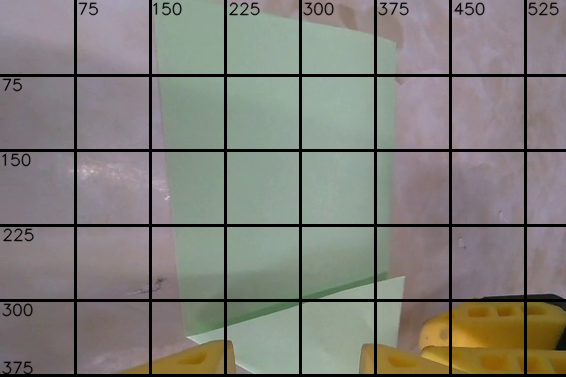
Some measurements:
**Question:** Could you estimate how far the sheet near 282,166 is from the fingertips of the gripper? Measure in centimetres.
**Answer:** 6.8

